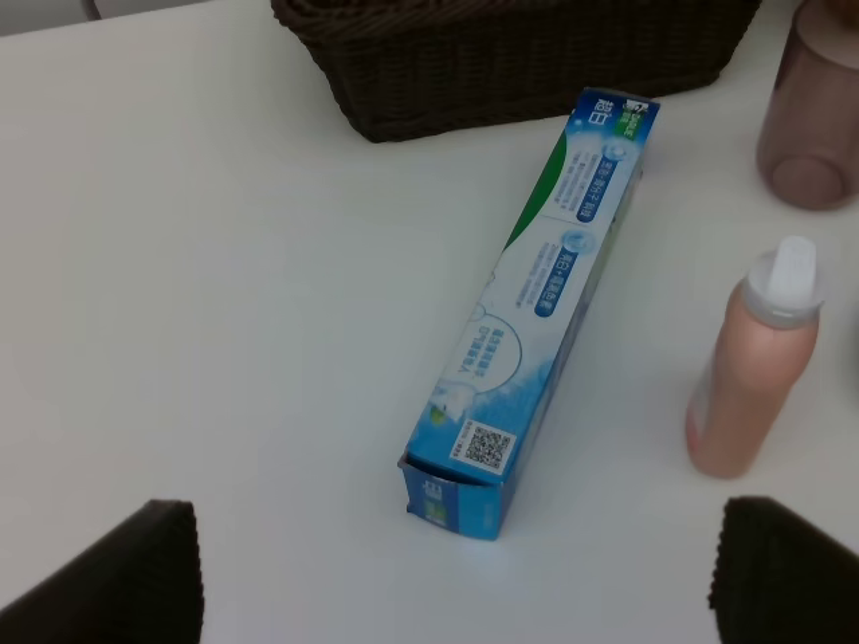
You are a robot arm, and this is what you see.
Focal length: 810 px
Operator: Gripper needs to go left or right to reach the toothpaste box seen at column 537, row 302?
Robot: Right
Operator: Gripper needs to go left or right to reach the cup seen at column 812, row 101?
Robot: Right
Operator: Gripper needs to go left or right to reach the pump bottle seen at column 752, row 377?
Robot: Right
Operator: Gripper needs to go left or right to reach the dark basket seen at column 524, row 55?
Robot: Right
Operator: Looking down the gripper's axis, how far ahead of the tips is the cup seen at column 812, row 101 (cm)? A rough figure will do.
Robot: 31 cm
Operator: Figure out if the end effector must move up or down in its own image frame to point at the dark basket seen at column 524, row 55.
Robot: Up
